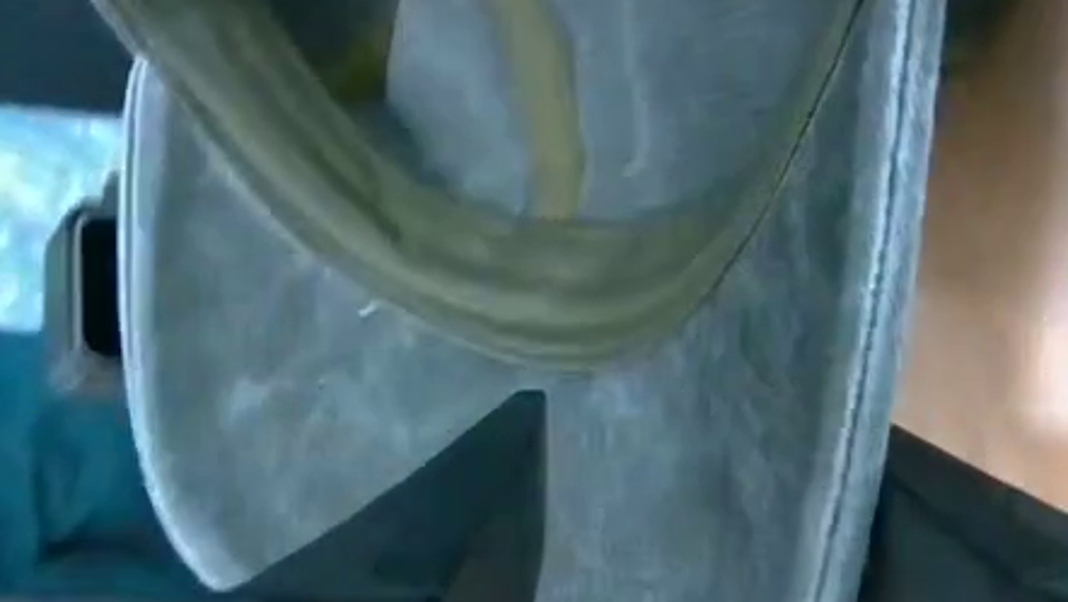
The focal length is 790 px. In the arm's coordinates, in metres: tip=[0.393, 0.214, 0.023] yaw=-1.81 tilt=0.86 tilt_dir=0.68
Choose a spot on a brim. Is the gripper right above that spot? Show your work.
Brim: pixel (651, 361)
Spot straight below the gripper: (690, 436)
Gap right in the picture ~ 0.006 m, after correcting for the viewing angle (in raw pixels, the point is left of the landing spot)
Gap up in the picture ~ 0.010 m
Picture right, in the arm's axes = (cos(yaw), sin(yaw)) = (cos(-1.81), sin(-1.81)) = (-0.237, -0.972)
Picture up, in the arm's axes = (-sin(yaw), cos(yaw)) = (0.972, -0.237)
Move = gap right * picture right + gap up * picture up = 0.006 * (-0.237, -0.972) + 0.010 * (0.972, -0.237) = (0.008, -0.008) m
Goal = tip + move = (0.393, 0.214) + (0.008, -0.008) = (0.401, 0.206) m
Length of the move = sqrt(0.008**2 + (-0.008)**2) = 0.011 m
Lined up (within 0.02 m)? 0.011 < 0.02, so yes
